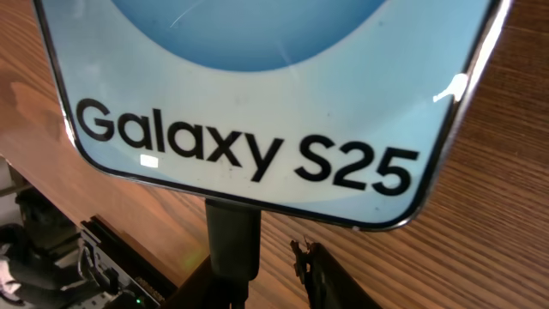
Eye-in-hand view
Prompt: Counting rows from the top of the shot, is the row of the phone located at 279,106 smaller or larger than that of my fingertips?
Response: smaller

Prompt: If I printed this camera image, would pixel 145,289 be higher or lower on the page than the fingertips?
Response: lower

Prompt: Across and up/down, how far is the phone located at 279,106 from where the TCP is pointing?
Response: 0.002 meters right, 0.060 meters up

